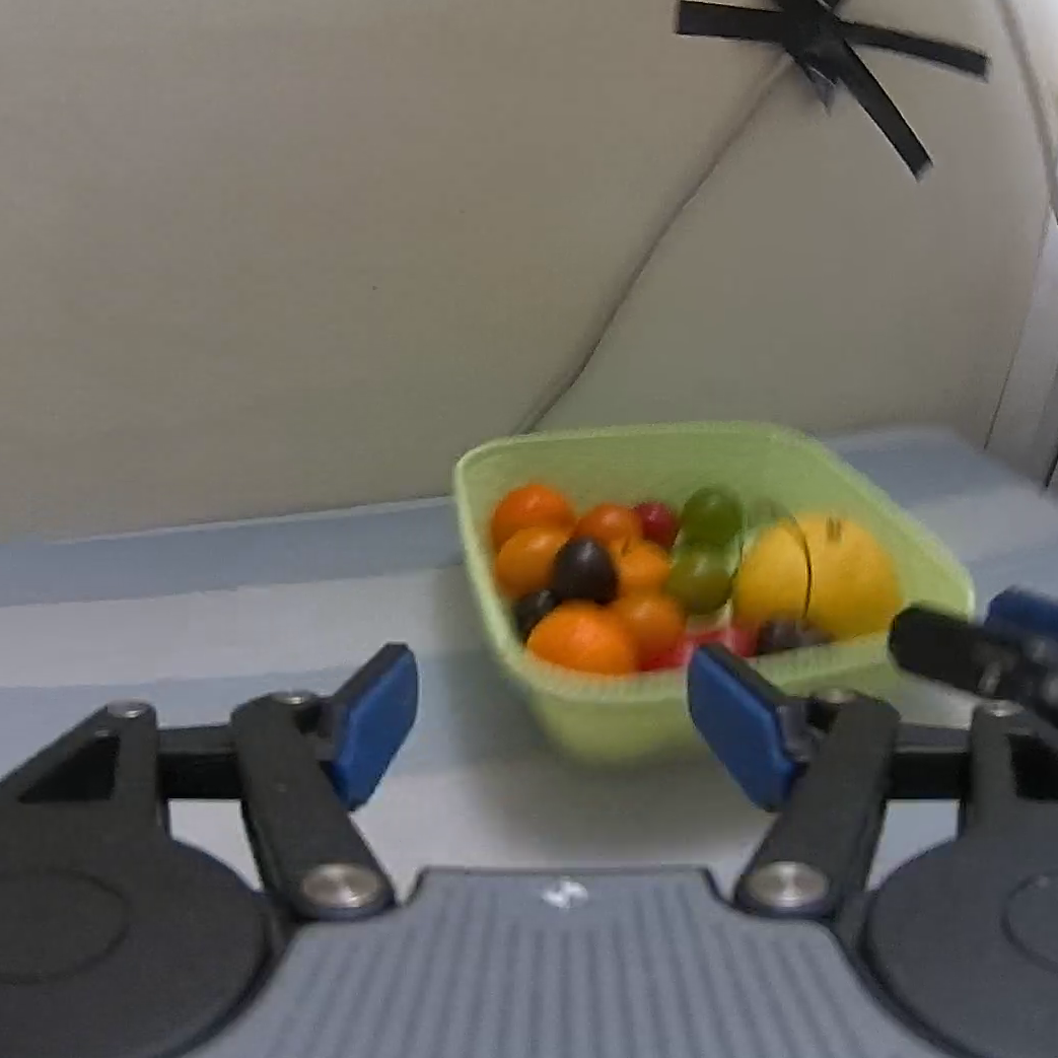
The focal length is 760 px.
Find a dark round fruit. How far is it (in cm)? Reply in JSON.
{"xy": [582, 572], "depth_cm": 25.9}
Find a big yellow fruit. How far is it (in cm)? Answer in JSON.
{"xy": [852, 581], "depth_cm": 24.4}
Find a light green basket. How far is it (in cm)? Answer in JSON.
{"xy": [598, 718], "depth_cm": 20.8}
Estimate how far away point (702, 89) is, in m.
0.335
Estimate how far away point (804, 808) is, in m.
0.069
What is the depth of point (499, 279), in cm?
35.3
